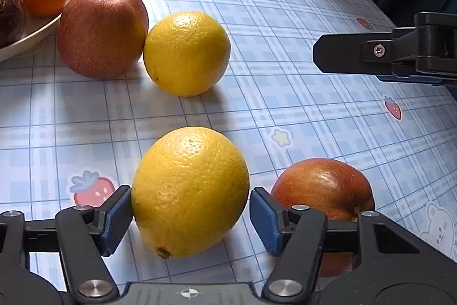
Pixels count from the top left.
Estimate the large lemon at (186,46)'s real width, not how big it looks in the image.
5.3 cm
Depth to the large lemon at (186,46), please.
18.4 cm
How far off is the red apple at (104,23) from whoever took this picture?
17.6 cm
